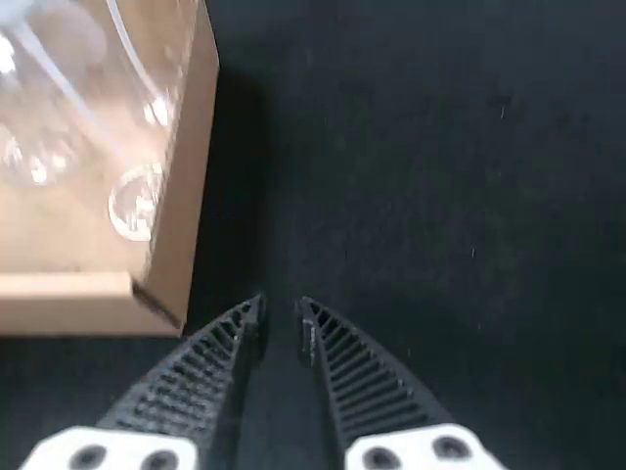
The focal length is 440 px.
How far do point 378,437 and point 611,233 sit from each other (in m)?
0.150

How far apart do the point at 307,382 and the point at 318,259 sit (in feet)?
0.153

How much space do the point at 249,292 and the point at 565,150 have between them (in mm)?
149

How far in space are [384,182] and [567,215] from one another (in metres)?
0.075

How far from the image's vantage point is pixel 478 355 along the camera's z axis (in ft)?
0.526

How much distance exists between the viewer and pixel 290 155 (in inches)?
7.81

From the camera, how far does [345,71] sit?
8.57 inches

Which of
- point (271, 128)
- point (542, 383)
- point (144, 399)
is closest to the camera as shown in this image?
point (144, 399)

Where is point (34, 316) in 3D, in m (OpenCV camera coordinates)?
(-0.095, 0.027, 0.147)

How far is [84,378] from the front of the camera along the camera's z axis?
16.6 cm

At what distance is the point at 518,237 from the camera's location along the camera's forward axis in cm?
17.8

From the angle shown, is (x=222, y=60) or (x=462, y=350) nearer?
(x=462, y=350)

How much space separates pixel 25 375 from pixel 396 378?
5.85 inches

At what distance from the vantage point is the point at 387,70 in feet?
0.711

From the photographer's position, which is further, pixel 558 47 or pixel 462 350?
pixel 558 47

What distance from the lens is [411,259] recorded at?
0.573 ft

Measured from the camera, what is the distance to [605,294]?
168 mm

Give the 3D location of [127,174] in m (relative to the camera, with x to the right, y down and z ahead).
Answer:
(-0.086, -0.027, 0.198)

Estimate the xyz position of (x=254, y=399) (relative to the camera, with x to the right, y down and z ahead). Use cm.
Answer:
(-2.4, 5.9, 15.8)

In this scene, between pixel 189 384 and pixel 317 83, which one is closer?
pixel 189 384

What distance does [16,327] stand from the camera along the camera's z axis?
0.161 m

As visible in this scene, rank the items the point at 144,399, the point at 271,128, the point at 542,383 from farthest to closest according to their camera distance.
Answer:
the point at 271,128
the point at 542,383
the point at 144,399

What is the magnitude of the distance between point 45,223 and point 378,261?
142 mm
